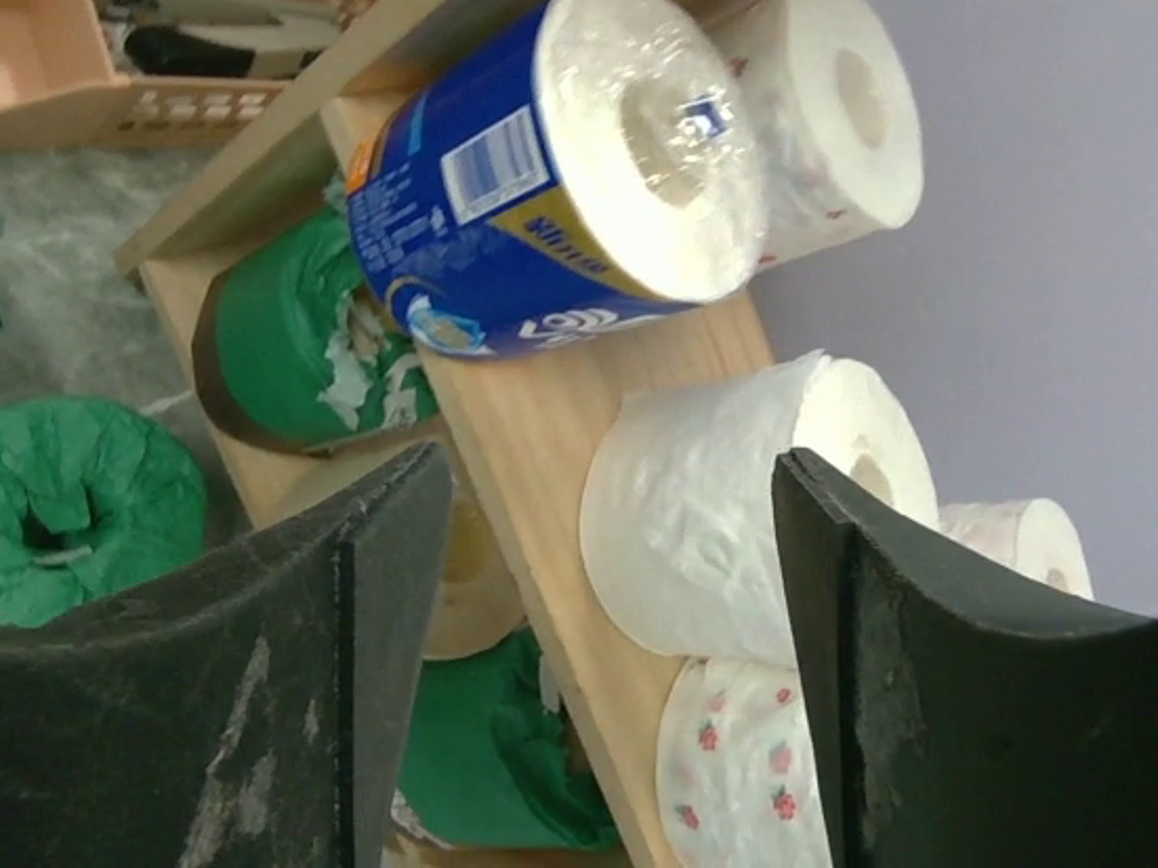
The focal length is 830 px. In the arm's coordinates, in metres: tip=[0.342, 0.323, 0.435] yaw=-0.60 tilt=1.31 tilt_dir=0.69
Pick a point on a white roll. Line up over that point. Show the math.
White roll: pixel (677, 509)
Spot straight below the gripper: (129, 544)
Offset right in the image ≈ 0.120 m
Offset up in the image ≈ 0.009 m
Image right, in the arm's axes = (cos(yaw), sin(yaw)) = (cos(-0.60), sin(-0.60)) = (0.825, -0.565)
Image up, in the arm's axes = (-sin(yaw), cos(yaw)) = (0.565, 0.825)
Move = offset right × image right + offset up × image up = 0.120 × (0.825, -0.565) + 0.009 × (0.565, 0.825) = (0.104, -0.060) m
Target = tip + move = (0.342, 0.323) + (0.104, -0.060) = (0.446, 0.263) m
Length of the move = √(0.104² + (-0.060)²) = 0.120 m
Already lined up (within 0.02 m)? 0.120 ≥ 0.02, so no
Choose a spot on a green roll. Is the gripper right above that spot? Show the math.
Green roll: pixel (78, 499)
Spot straight below the gripper: (129, 544)
Offset right in the image ≈ -0.021 m
Offset up in the image ≈ 0.018 m
Image right, in the arm's axes = (cos(yaw), sin(yaw)) = (cos(-0.60), sin(-0.60)) = (0.825, -0.565)
Image up, in the arm's axes = (-sin(yaw), cos(yaw)) = (0.565, 0.825)
Move = offset right × image right + offset up × image up = -0.021 × (0.825, -0.565) + 0.018 × (0.565, 0.825) = (-0.007, 0.027) m
Target = tip + move = (0.342, 0.323) + (-0.007, 0.027) = (0.335, 0.350) m
Length of the move = √((-0.007)² + 0.027²) = 0.028 m
Lined up (within 0.02 m)? 0.028 ≥ 0.02, so no
